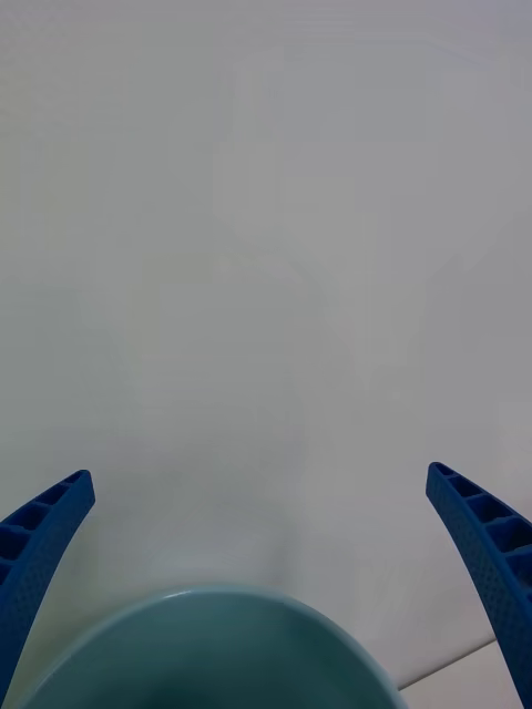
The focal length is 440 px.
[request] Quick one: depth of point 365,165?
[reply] around 18.9 centimetres
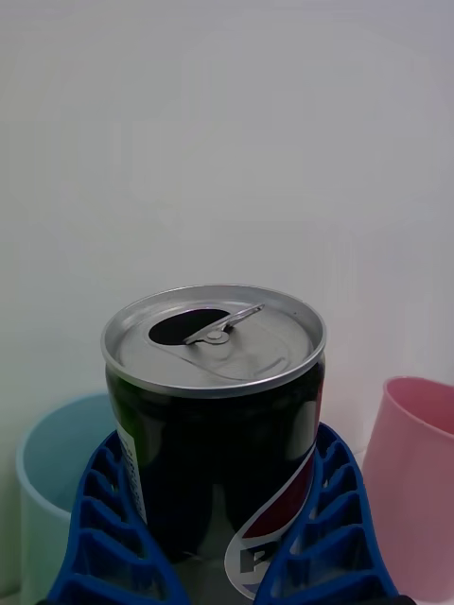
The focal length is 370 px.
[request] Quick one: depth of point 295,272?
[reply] around 47.5 centimetres
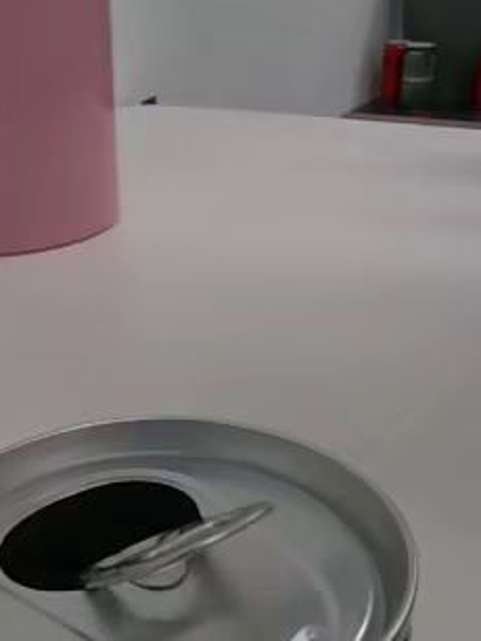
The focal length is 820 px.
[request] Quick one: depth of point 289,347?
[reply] around 36.6 centimetres
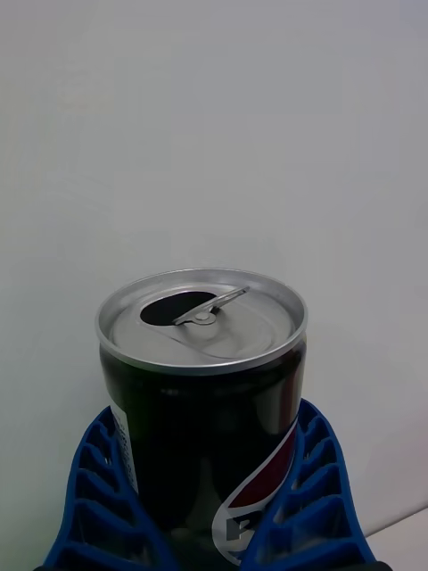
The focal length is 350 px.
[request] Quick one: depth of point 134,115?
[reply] around 15.3 centimetres
